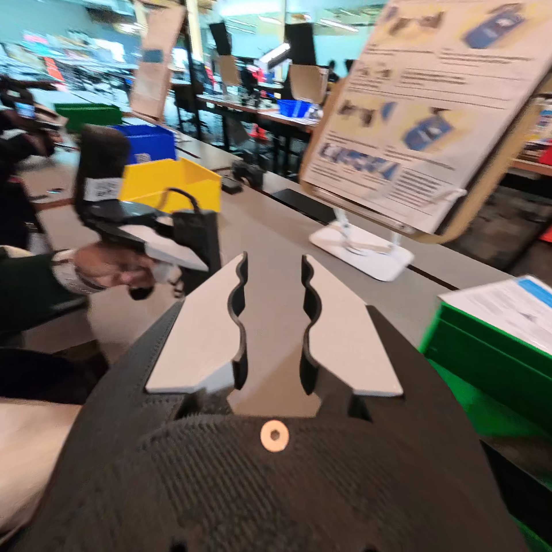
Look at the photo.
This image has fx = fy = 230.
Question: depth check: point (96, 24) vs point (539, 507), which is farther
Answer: point (96, 24)

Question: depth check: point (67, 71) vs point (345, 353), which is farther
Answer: point (67, 71)

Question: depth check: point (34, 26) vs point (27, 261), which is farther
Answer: point (34, 26)

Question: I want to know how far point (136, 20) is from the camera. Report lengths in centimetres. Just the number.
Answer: 450

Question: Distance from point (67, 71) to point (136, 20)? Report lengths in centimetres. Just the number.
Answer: 169

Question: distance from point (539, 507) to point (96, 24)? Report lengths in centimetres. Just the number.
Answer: 730

